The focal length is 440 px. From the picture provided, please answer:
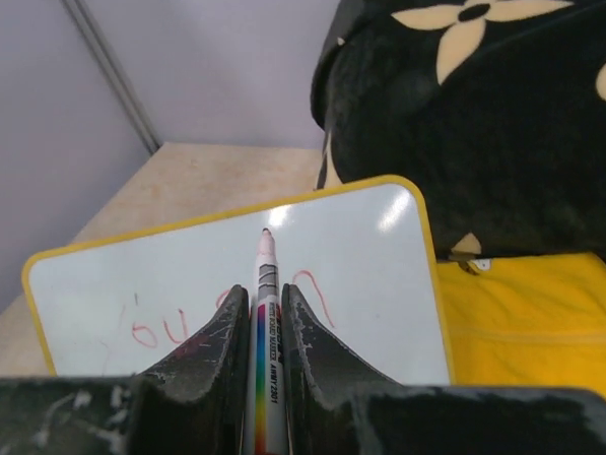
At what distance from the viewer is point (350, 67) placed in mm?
526

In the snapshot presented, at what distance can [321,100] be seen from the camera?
624 mm

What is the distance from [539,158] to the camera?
0.426 meters

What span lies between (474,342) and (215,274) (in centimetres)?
25.3

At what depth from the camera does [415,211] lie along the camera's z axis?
33.2cm

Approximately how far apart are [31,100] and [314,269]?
27.72 inches

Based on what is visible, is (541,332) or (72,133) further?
(72,133)

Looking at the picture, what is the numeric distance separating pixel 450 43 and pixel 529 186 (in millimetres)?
169

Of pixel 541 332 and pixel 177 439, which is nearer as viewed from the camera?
pixel 177 439

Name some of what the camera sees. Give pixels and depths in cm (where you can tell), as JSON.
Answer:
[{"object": "white marker", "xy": [265, 322]}, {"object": "folded yellow cloth", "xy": [550, 342], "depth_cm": 41.8}]

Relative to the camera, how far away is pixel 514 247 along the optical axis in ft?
1.624

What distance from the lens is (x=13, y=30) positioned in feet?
2.378

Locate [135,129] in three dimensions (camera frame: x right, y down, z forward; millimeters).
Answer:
(-382, -223, 981)

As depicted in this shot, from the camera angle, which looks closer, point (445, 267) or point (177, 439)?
point (177, 439)

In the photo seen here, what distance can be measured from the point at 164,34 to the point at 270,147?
0.284 m

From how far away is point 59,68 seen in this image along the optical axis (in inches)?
31.69

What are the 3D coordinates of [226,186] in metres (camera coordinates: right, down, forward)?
(-0.143, -0.077, 0.816)

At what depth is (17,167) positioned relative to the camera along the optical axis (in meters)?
0.759
